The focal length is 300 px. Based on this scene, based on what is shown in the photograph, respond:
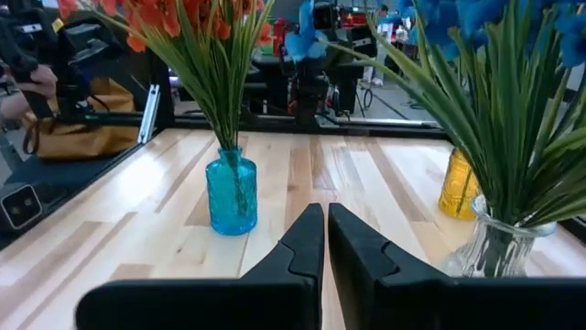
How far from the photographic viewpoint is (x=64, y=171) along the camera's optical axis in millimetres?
1180

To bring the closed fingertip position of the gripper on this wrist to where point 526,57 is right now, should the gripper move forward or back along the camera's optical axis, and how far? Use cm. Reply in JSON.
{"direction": "forward", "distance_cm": 4.4}

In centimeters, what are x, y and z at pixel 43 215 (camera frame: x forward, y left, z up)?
(39.6, 34.4, -6.6)

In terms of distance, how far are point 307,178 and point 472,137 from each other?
38.0cm

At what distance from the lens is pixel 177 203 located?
1.463 feet

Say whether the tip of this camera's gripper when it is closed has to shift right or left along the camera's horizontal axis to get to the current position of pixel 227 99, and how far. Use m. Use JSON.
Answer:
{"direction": "left", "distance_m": 0.088}

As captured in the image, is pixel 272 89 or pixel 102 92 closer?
pixel 272 89

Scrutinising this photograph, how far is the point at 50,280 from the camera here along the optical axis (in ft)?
0.993

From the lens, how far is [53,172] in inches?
45.97

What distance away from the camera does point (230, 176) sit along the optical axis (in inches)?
13.97

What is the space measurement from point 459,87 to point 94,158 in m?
1.504

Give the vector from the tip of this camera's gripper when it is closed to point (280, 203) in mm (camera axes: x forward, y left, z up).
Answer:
(352, 37, -38)

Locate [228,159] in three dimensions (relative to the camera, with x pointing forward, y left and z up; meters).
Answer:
(0.354, 0.082, 0.009)

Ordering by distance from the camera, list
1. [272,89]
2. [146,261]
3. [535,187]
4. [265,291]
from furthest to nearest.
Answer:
[272,89] → [146,261] → [535,187] → [265,291]

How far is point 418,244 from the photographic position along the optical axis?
1.260ft

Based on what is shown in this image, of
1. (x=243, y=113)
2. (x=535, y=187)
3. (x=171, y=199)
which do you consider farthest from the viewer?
(x=243, y=113)

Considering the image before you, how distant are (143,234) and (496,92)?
15.60 inches

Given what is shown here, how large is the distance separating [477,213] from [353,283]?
18.0cm

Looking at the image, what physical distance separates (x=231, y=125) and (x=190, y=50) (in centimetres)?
9.1

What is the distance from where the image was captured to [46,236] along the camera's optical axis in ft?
1.194

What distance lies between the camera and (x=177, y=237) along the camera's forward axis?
37.5cm

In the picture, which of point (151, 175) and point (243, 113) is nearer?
point (151, 175)

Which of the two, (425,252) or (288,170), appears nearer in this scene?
(425,252)

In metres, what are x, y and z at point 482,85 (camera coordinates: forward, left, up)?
(0.158, -0.099, 0.044)

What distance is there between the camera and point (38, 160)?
4.081ft

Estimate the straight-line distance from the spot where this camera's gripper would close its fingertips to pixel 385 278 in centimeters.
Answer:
5.3

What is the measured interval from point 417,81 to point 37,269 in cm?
41.2
